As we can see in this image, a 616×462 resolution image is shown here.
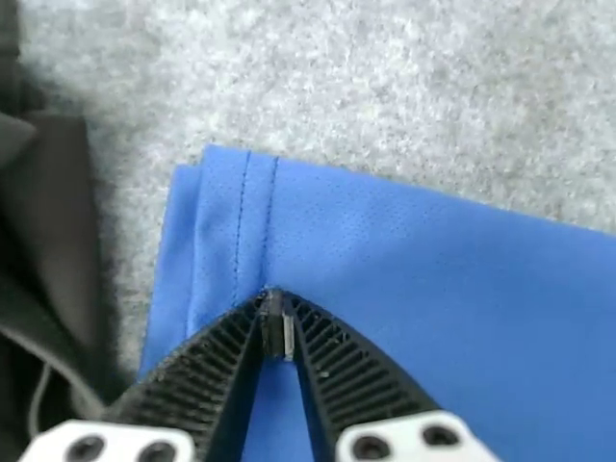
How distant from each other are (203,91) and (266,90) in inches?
0.68

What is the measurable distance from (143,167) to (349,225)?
59 millimetres

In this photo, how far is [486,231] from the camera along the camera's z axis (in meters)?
0.123

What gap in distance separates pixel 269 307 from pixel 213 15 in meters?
0.082

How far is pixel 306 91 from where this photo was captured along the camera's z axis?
0.123m

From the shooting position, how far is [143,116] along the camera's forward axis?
121mm

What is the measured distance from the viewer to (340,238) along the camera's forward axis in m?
0.122

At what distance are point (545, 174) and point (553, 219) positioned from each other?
0.044ft

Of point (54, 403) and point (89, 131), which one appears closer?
point (54, 403)

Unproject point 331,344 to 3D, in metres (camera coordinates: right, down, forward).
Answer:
(0.008, 0.026, 0.098)

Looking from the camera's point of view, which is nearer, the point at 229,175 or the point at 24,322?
the point at 24,322

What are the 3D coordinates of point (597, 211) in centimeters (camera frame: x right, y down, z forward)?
(8.7, -0.5, 12.8)

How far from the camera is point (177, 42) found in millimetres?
122

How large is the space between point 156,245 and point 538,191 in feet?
0.360

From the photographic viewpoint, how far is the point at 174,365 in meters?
0.092

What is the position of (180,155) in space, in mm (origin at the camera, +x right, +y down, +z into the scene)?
(-32, -20, 122)

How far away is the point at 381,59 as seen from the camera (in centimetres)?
12.5

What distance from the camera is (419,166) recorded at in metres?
0.125

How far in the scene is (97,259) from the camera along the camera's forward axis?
114mm

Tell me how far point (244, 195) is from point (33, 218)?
0.050 meters
